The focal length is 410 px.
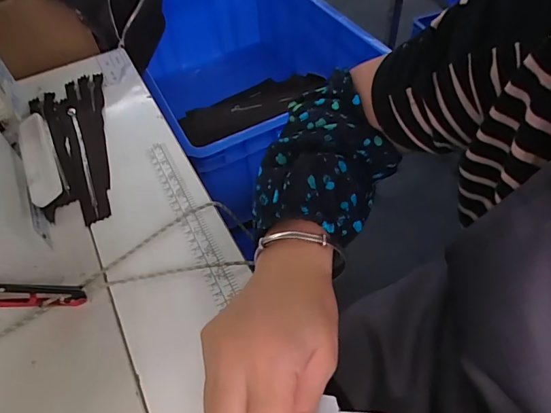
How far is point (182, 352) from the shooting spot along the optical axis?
1.020 feet

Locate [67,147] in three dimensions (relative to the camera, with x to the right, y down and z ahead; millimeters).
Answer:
(-225, -64, 448)

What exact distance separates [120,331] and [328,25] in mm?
692

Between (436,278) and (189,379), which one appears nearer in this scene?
(189,379)

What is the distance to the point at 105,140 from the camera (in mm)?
452

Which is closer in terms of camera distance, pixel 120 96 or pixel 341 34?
pixel 120 96

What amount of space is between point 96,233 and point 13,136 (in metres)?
0.114

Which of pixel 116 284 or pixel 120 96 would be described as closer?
pixel 116 284

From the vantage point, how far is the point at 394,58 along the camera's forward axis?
346mm

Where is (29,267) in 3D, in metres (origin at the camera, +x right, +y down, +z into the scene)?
(-0.185, 0.046, 0.312)

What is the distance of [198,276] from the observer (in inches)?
13.72

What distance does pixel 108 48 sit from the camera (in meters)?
0.559

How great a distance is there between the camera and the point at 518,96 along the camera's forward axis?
0.237 m

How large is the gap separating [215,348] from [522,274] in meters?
0.197

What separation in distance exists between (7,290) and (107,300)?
71 mm

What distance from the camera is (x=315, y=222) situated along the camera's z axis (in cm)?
28.5

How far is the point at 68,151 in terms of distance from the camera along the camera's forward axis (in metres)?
0.443

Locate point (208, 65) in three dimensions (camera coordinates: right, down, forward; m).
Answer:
(-0.166, -0.349, 1.023)

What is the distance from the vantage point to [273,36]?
3.310 feet

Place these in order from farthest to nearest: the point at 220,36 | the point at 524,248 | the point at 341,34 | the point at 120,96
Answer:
the point at 220,36 > the point at 341,34 > the point at 120,96 > the point at 524,248

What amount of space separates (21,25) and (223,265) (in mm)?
393

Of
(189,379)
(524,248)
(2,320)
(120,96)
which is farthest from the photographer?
(120,96)

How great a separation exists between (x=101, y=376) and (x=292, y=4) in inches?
31.57
